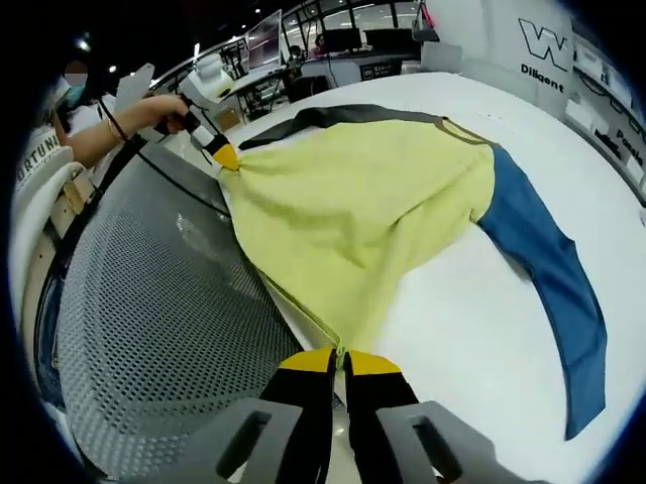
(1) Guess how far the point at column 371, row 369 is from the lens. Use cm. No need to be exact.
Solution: around 8 cm
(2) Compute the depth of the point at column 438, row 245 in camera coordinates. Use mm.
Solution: around 202 mm
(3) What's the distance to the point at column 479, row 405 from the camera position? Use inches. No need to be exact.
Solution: around 5 in
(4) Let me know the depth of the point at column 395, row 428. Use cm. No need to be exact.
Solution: around 4 cm
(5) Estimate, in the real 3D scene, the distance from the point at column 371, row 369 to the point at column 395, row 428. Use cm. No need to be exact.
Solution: around 4 cm
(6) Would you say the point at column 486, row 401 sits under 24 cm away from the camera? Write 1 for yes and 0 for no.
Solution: 1
